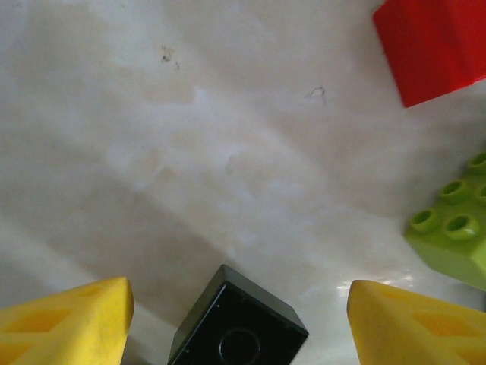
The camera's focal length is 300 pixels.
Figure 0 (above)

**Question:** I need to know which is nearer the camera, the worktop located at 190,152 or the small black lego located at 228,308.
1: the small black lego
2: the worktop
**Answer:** 1

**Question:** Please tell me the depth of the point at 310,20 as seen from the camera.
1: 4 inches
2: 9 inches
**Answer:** 1

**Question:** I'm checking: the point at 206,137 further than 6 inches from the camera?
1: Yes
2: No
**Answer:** 2

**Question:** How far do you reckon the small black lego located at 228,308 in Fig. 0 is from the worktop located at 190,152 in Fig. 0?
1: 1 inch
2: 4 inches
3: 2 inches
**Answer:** 3

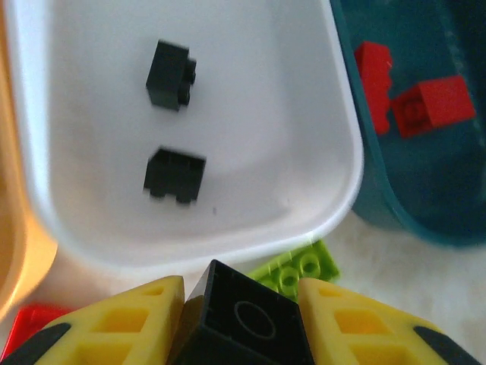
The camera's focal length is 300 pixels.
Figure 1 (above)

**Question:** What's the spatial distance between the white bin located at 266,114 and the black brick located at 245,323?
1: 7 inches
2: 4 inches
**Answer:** 1

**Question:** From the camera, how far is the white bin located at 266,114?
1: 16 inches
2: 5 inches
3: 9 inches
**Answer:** 3

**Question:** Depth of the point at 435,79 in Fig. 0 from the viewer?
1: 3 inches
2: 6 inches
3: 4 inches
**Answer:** 3

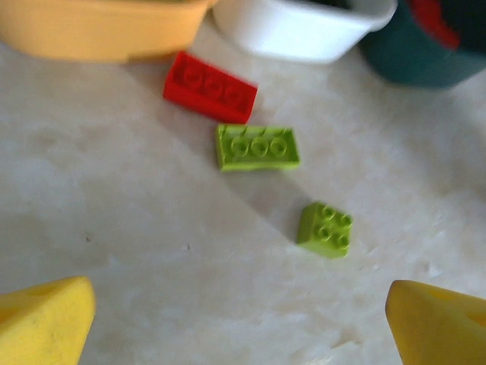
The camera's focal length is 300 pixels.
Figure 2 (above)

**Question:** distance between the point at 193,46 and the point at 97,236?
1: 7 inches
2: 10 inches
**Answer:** 1

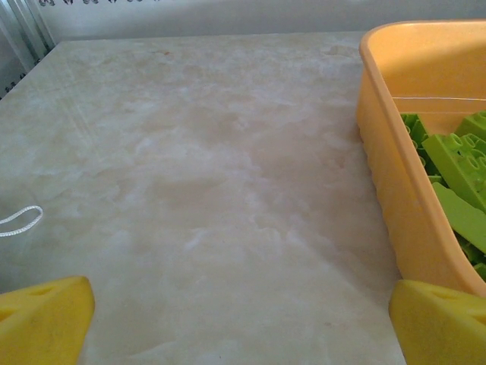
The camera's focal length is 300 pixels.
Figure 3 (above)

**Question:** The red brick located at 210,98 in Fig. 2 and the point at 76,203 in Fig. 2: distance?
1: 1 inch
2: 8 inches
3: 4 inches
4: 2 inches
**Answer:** 3

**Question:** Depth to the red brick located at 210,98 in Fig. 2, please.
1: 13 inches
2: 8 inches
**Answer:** 2

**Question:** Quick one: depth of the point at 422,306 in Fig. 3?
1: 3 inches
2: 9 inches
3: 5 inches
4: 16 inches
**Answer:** 1

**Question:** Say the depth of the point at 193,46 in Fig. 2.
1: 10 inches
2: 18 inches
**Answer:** 1

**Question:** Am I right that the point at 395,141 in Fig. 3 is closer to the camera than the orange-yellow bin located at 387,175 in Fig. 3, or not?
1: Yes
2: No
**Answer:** 1

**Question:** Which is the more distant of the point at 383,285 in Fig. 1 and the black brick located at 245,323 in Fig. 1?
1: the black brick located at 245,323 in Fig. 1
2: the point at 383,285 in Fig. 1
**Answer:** 2

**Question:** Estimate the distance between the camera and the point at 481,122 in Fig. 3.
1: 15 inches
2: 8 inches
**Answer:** 2

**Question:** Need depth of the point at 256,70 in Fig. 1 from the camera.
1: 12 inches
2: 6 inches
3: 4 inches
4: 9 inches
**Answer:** 4

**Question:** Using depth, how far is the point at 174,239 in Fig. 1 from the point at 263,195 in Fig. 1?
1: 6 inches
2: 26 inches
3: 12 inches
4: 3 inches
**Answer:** 4

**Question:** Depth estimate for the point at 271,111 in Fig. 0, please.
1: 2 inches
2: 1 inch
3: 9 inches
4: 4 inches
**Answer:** 4

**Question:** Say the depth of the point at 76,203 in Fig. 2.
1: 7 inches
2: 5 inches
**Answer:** 1

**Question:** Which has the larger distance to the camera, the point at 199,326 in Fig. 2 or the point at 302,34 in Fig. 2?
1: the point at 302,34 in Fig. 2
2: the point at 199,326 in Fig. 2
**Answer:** 1

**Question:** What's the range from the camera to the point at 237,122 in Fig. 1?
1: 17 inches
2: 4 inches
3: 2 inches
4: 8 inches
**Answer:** 4

